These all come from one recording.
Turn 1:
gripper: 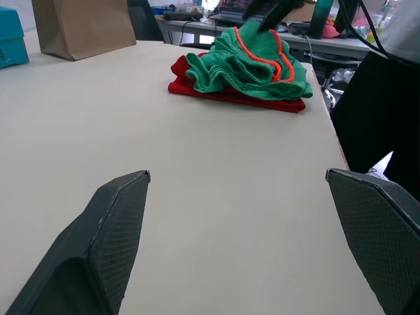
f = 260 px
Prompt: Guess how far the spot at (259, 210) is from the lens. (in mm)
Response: 226

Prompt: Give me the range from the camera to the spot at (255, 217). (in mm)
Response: 218

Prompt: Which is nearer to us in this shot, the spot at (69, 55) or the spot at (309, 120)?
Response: spot at (309, 120)

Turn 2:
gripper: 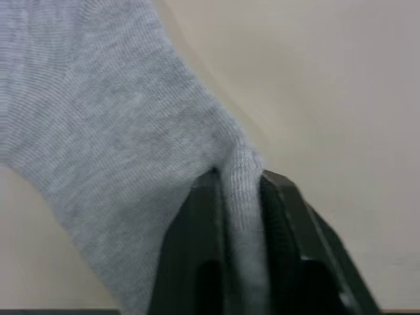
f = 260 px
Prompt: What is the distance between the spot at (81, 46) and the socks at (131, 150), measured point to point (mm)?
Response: 43

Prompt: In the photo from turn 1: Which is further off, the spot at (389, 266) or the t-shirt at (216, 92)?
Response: t-shirt at (216, 92)

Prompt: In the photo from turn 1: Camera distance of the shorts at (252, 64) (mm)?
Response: 405

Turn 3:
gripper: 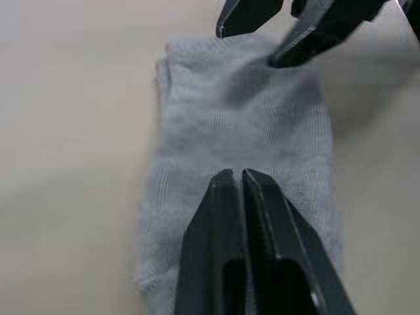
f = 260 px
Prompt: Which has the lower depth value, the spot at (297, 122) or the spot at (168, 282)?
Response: spot at (168, 282)

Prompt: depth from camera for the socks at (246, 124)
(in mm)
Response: 127

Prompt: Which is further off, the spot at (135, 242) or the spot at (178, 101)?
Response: spot at (178, 101)

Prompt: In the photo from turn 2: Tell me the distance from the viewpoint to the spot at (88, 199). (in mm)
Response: 90

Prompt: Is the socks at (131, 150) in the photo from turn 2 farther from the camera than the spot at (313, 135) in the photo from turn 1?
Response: No

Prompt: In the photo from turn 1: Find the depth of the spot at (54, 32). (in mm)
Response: 522

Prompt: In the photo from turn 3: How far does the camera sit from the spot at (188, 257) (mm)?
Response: 60

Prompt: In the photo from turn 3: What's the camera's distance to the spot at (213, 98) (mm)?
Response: 135

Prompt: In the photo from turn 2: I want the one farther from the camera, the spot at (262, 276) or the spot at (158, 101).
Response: spot at (158, 101)

